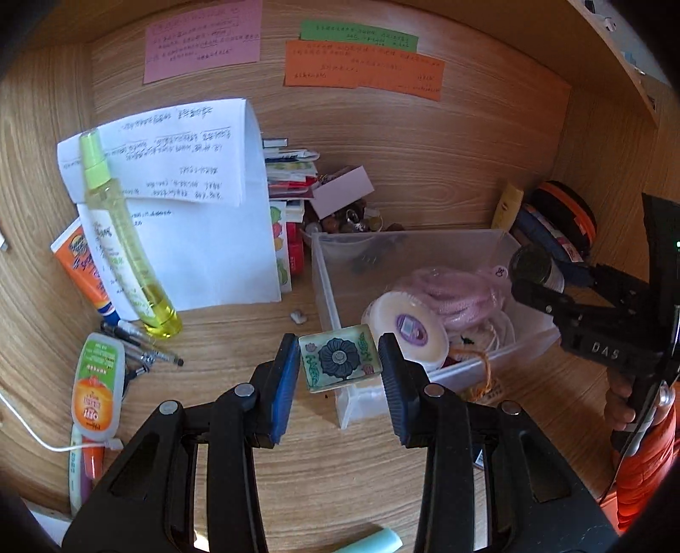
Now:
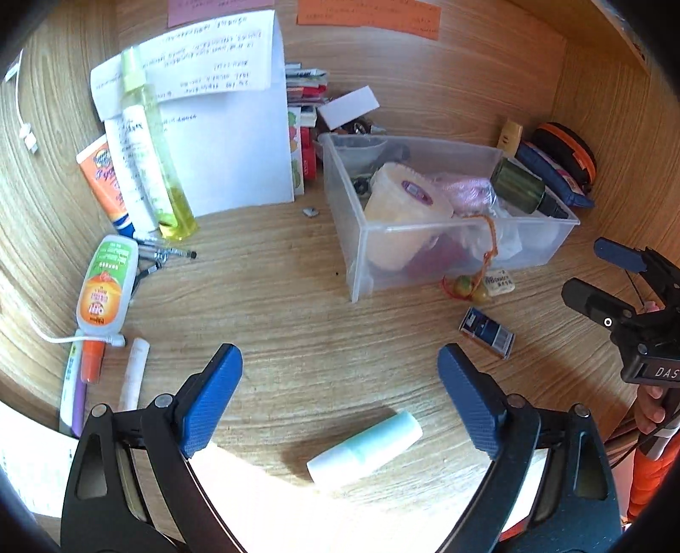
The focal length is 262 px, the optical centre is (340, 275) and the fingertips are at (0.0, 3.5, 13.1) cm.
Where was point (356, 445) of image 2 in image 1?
out of view
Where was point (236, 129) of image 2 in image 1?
[214, 229]
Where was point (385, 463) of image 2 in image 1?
out of view
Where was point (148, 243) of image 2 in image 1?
[134, 339]
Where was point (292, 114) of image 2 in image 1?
[276, 209]
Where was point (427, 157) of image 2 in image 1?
[422, 248]
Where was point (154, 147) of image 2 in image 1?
[126, 251]
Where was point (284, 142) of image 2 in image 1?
[268, 243]
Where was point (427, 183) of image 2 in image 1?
[424, 311]
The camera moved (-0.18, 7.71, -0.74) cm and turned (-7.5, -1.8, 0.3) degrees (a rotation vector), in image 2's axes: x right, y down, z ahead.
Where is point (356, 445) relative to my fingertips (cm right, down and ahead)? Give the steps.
Match in image 1: out of view, so can't triangulate
Depth ≈ 12.6 cm
Right of the camera ≈ 0.9 cm
Down from the camera ≈ 9.7 cm
From the fingertips = (right, down, depth) - fingertips = (0.9, 9.7, 12.6) - (0.0, 3.5, 13.1) = (0.9, 6.2, -0.5) cm
Between the fingers? no
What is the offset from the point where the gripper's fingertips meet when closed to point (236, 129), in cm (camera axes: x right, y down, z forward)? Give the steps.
Match in image 1: (214, 229)
Lens distortion: too large to triangulate
Depth ≈ 21.4 cm
Right of the camera ≈ -10.3 cm
Down from the camera ≈ -14.4 cm
From the fingertips = (right, down, depth) - fingertips = (-10.3, -14.4, 21.4) - (0.0, 3.5, 13.1) = (-10.3, -17.9, 8.3) cm
Between the fingers? no
